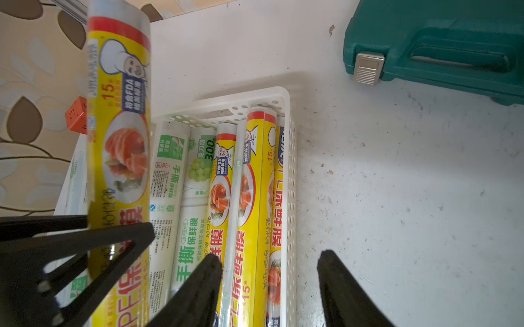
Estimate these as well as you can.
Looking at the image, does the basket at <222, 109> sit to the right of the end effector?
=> nope
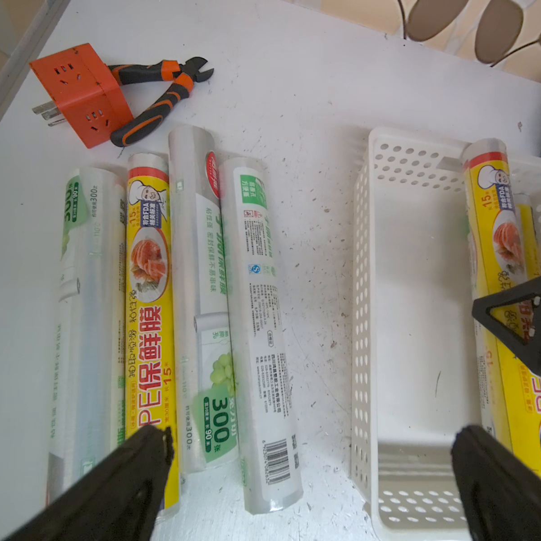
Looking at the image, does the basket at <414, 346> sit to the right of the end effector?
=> yep
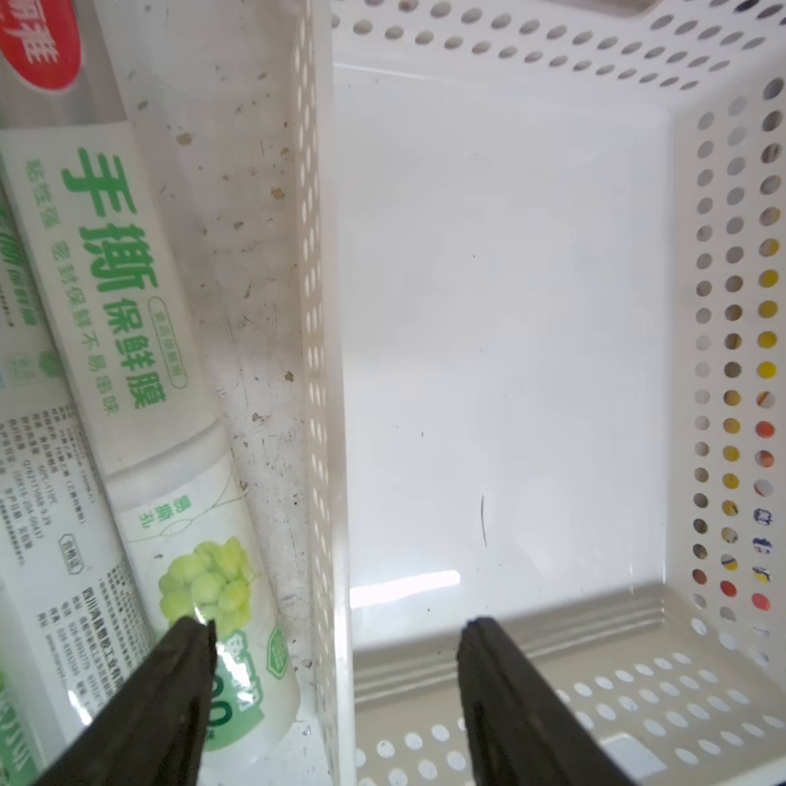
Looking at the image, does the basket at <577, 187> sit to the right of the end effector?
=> yep
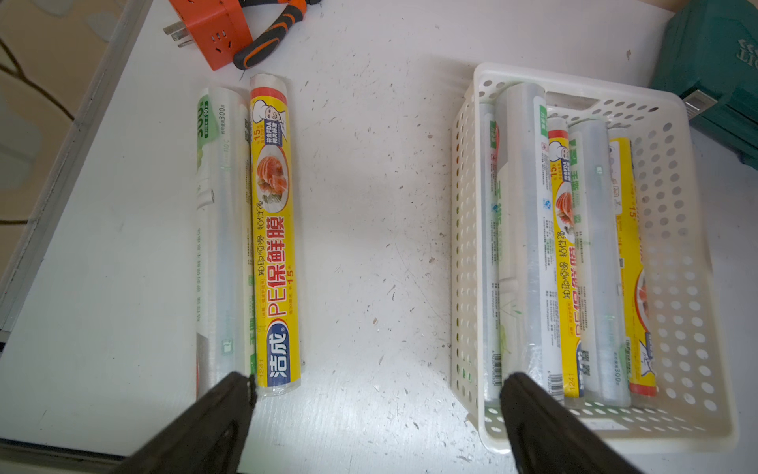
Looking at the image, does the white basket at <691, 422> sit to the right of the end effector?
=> yep
